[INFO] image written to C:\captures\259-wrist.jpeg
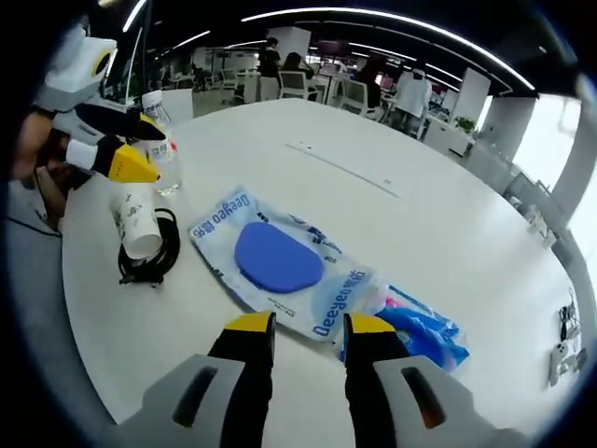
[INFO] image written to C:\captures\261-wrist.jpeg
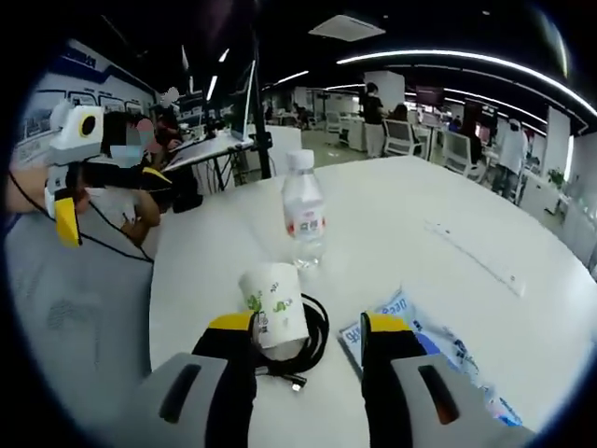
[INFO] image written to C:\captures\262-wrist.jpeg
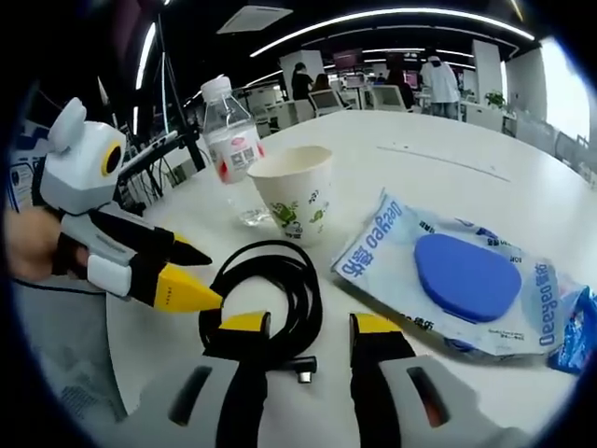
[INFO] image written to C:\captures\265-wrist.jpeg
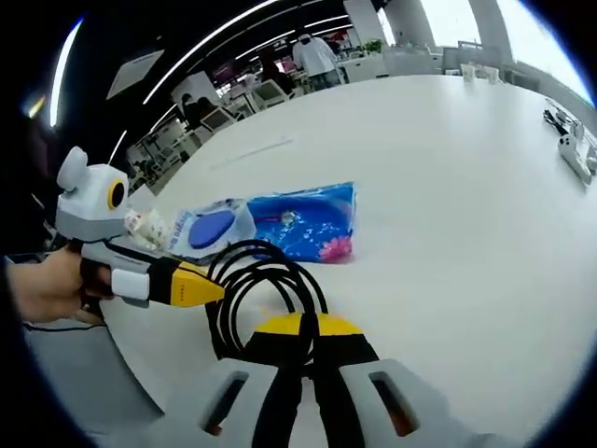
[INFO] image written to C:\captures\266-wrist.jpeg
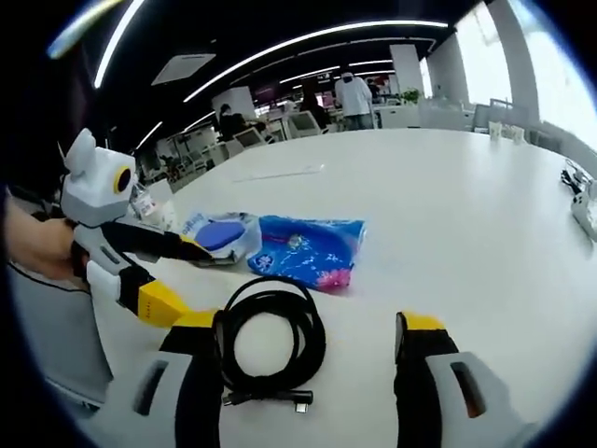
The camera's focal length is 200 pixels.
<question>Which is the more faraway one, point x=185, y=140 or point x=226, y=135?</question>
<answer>Point x=185, y=140.</answer>
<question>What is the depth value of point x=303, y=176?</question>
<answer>18in.</answer>
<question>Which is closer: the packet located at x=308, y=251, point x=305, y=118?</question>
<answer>The packet located at x=308, y=251.</answer>
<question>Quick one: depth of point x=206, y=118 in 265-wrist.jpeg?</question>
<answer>92in.</answer>
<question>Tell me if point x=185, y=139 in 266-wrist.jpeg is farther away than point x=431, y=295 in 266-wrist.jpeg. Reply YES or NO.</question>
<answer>YES.</answer>
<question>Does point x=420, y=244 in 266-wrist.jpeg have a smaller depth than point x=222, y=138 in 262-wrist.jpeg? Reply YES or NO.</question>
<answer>NO.</answer>
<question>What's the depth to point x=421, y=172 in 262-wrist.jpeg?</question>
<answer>11in.</answer>
